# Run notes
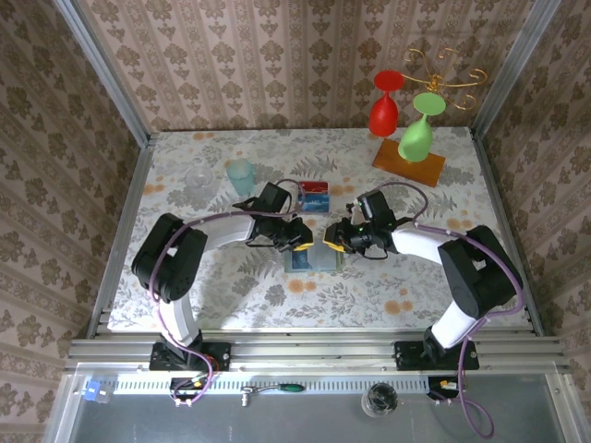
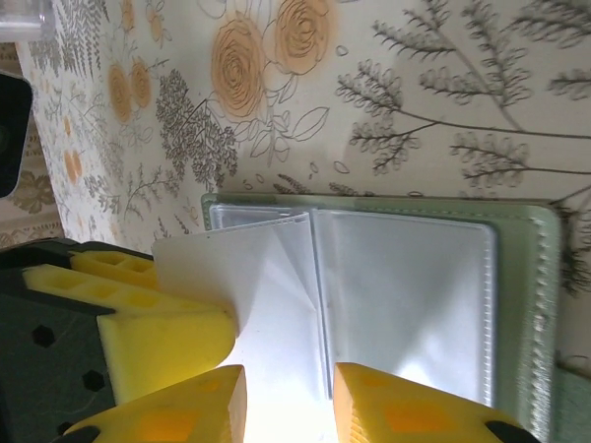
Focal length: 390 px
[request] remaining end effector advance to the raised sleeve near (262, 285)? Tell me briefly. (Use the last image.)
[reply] Looks like 3.3 centimetres.
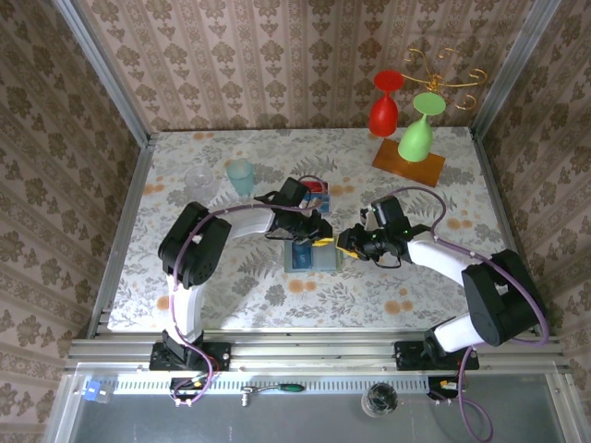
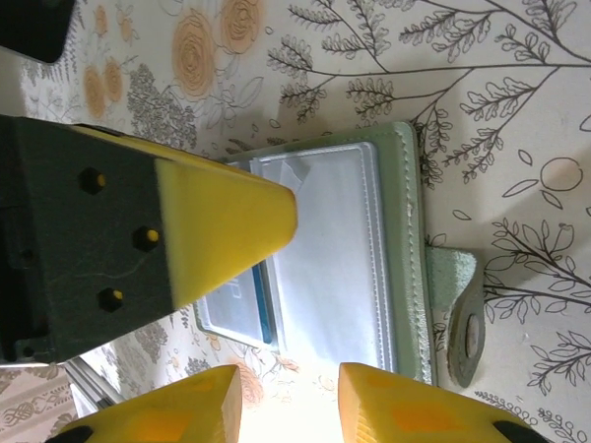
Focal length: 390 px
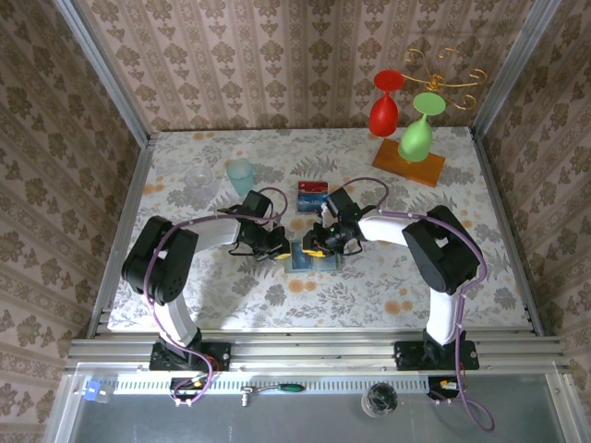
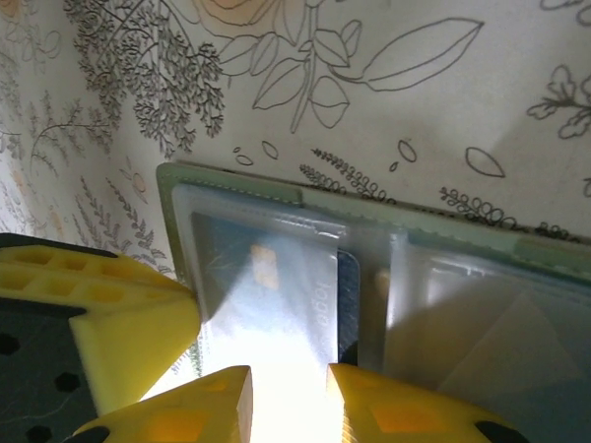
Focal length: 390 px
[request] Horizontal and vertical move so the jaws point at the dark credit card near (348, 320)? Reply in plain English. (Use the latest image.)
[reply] Needs 1.3 centimetres to the right and 1.8 centimetres up to point at the dark credit card near (348, 320).
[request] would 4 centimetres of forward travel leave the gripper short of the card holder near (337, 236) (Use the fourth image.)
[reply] yes
